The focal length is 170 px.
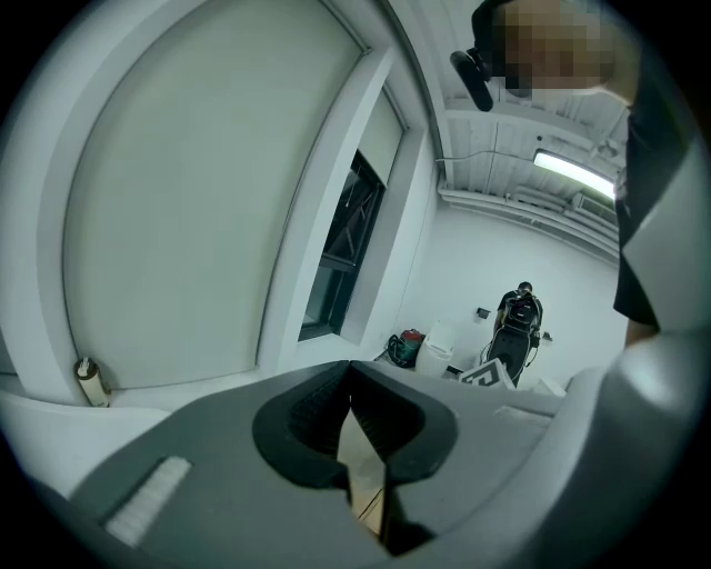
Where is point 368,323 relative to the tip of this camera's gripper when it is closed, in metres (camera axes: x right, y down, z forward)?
(0.119, 0.313, 1.320)

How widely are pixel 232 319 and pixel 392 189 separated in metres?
1.492

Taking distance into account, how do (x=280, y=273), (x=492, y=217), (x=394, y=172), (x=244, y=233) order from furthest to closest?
(x=492, y=217) → (x=394, y=172) → (x=280, y=273) → (x=244, y=233)

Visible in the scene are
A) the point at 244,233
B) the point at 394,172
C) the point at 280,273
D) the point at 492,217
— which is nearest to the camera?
the point at 244,233

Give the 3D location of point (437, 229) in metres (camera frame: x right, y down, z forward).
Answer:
(1.344, -0.848, 2.470)

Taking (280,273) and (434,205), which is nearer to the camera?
(280,273)

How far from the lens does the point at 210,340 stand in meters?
0.539

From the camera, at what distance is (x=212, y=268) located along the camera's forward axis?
0.498 meters

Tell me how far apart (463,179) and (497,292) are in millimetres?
1778

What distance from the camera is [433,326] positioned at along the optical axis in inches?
86.20

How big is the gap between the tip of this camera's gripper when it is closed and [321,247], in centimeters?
63.7

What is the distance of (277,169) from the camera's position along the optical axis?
22.88 inches

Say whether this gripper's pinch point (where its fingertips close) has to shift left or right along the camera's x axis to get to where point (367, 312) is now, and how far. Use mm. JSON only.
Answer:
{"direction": "right", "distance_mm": 108}

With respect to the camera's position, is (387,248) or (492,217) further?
(492,217)

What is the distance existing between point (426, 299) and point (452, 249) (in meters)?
0.890

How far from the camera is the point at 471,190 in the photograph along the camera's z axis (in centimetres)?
219.8

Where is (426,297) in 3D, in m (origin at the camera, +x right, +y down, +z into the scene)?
(1.144, 0.242, 2.520)

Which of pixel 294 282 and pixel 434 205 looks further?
pixel 434 205

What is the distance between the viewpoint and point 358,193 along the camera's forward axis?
1372 millimetres

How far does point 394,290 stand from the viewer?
174.2 centimetres

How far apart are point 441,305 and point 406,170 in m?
1.963

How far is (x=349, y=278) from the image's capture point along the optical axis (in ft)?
4.935

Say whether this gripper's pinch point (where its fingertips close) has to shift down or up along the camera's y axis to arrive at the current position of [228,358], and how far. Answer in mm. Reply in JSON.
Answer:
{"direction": "down", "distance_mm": 295}

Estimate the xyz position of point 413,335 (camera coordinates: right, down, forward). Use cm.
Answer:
(90.4, 79.9, 237.5)

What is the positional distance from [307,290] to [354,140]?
718 mm

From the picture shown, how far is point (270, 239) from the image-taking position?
66.9cm

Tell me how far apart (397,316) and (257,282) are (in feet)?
6.298
